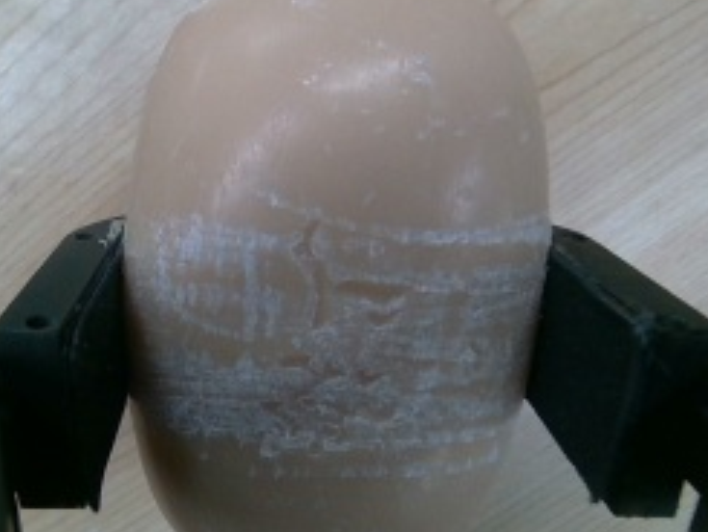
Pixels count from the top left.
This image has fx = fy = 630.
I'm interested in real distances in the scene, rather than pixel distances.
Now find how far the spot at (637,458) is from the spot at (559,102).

The Euclidean distance from the spot at (559,102) to the spot at (637,458) measures 2.8 inches.

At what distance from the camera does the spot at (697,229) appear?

The distance from the camera to the spot at (697,229) is 5.2 inches.

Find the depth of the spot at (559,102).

The distance from the camera to the spot at (559,102) is 4.8 inches.

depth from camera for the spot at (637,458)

The depth of the spot at (637,458) is 2.9 inches.

